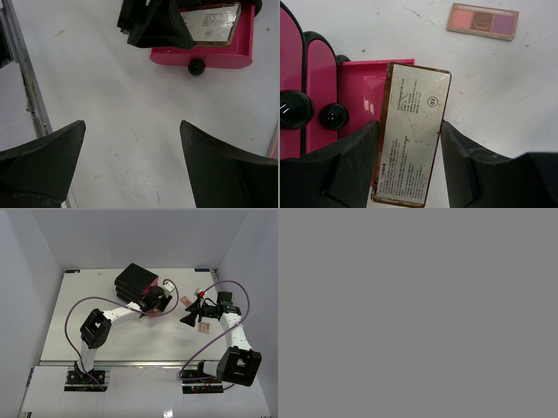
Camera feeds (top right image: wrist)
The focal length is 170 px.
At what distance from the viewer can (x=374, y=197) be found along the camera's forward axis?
149 millimetres

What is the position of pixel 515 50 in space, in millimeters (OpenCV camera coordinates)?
(157, -87, 264)

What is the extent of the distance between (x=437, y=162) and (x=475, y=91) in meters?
0.12

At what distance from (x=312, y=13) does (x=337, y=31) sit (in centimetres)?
6.6

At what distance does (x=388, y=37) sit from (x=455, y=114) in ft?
0.57

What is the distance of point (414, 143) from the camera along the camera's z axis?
14.3 centimetres

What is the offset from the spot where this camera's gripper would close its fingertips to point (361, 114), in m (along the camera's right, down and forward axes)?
(-0.079, -0.002, 0.117)

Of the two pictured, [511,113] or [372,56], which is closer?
[511,113]

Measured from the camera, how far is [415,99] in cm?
13.7

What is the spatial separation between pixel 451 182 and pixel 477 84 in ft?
0.64

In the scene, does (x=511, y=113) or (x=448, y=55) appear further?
(x=448, y=55)

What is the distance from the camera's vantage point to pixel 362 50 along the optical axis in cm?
29.6

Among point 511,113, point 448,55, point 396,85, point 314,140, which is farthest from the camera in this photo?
point 448,55

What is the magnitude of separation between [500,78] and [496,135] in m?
0.09

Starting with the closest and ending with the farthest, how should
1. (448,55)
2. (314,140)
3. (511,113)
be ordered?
1. (314,140)
2. (511,113)
3. (448,55)

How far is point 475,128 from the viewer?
0.25 meters

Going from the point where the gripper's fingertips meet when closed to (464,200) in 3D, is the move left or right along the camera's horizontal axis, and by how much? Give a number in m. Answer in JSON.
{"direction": "right", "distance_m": 0.028}

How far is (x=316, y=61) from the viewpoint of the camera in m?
0.18

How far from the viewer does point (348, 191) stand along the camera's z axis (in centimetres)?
8.1

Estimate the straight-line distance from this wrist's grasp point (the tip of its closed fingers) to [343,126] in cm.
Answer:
8.3

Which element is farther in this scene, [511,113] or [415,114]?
[511,113]

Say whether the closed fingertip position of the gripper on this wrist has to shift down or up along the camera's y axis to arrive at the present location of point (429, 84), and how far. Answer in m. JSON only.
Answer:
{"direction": "up", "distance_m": 0.034}

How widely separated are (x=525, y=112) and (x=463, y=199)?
0.22 meters

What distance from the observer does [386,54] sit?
29.0cm

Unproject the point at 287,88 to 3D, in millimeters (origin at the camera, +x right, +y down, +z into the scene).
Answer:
(-106, -14, 139)

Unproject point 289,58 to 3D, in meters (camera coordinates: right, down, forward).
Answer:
(-0.108, -0.041, 0.145)

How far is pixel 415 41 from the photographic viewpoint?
287mm
